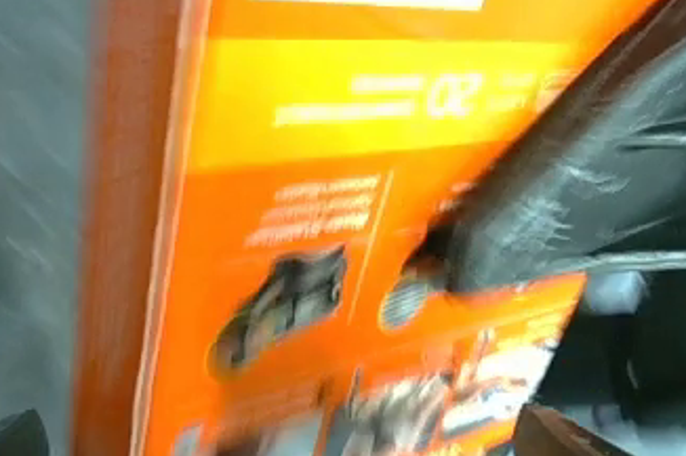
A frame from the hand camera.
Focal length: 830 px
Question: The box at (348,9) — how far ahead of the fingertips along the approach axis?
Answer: Close to 6 millimeters.

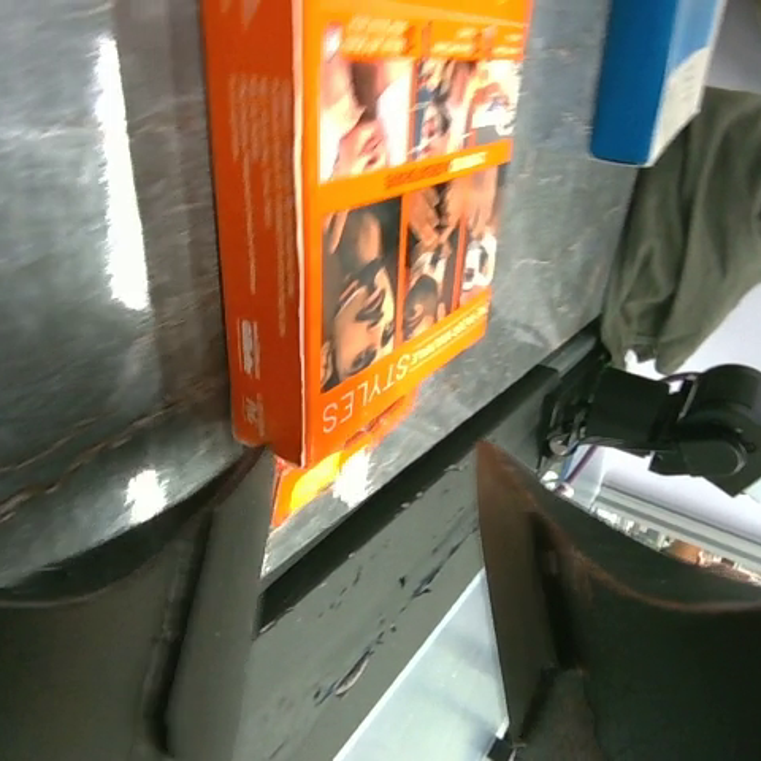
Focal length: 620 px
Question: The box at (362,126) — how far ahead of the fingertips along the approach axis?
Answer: Close to 36 millimeters.

